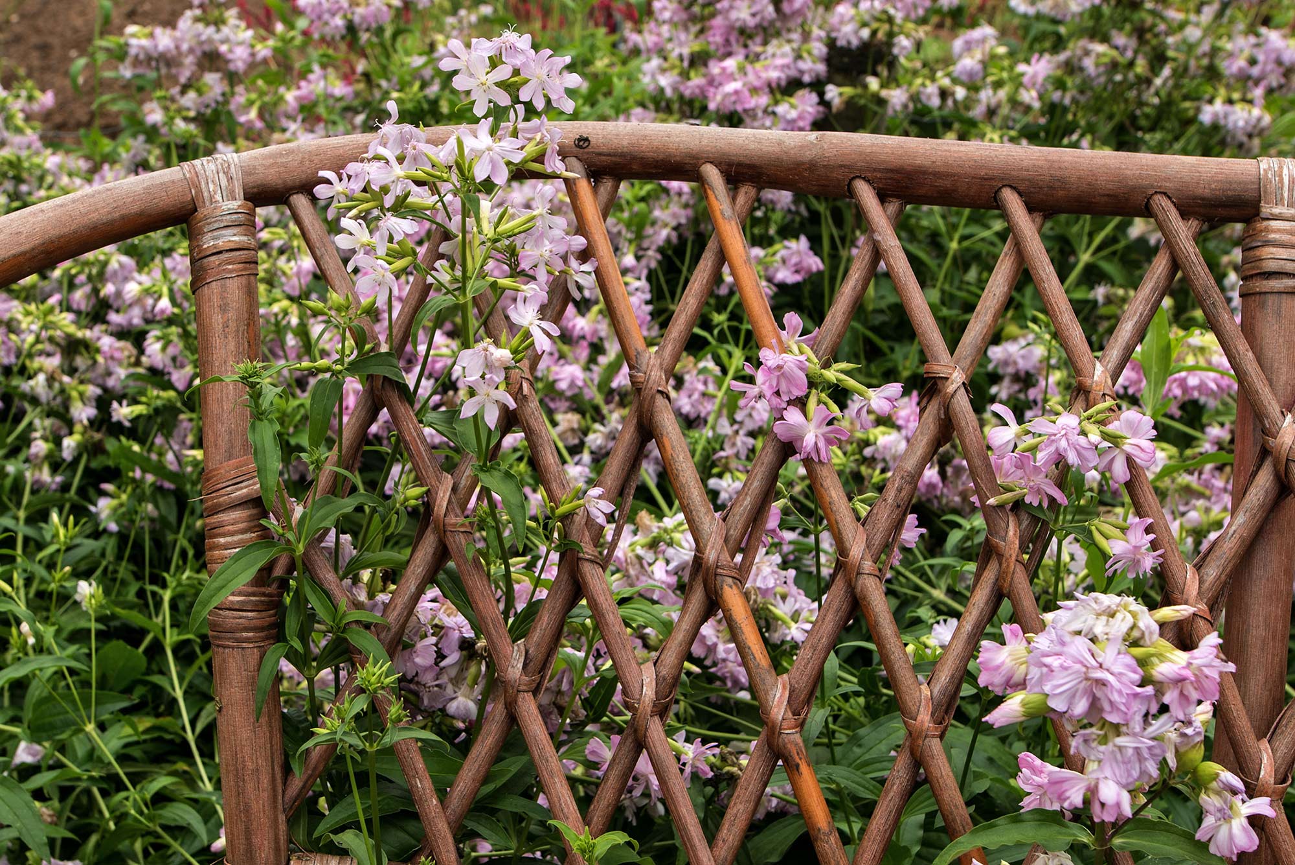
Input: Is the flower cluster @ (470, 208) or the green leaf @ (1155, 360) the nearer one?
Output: flower cluster
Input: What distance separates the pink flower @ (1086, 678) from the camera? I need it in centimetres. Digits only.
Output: 54.5
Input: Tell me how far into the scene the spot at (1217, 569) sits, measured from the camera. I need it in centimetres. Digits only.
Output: 63.0
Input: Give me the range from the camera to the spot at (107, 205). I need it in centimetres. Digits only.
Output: 65.1
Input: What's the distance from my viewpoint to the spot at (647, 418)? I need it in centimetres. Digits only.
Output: 64.9
